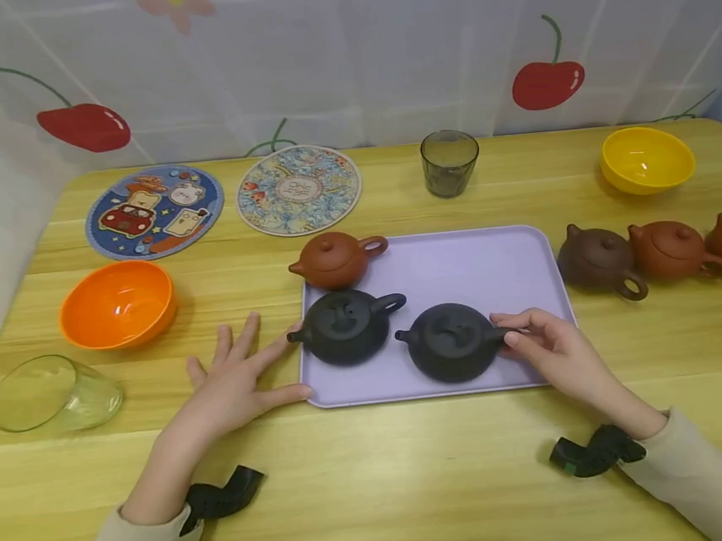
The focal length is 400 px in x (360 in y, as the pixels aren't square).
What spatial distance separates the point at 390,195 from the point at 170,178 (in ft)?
1.070

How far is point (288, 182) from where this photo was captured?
59.4cm

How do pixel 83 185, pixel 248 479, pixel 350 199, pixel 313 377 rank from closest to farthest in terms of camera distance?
1. pixel 248 479
2. pixel 313 377
3. pixel 350 199
4. pixel 83 185

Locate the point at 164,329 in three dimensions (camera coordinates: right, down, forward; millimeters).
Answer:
(-220, 74, 492)

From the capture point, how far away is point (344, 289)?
484 mm

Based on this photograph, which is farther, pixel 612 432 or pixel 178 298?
pixel 178 298

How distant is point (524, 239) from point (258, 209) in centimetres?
36.0

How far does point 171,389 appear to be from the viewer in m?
0.468

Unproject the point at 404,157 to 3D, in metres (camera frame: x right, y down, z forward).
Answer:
(0.066, -0.191, 0.606)

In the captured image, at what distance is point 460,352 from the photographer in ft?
1.256

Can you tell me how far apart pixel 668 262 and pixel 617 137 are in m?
0.190

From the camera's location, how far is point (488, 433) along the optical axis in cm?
38.5

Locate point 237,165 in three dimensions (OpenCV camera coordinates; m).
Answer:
(-0.183, -0.176, 0.631)

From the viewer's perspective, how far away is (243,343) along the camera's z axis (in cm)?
45.4

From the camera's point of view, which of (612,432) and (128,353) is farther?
(128,353)

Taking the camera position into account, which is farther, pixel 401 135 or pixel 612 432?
pixel 401 135

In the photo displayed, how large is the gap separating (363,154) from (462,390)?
0.407 m

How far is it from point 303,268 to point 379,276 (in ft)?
0.306

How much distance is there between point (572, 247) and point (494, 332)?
0.144 m

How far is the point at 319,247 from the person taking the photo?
45.0 cm

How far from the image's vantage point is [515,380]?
0.402 m

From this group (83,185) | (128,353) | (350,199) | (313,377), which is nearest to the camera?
(313,377)

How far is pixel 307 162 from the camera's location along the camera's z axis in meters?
0.608
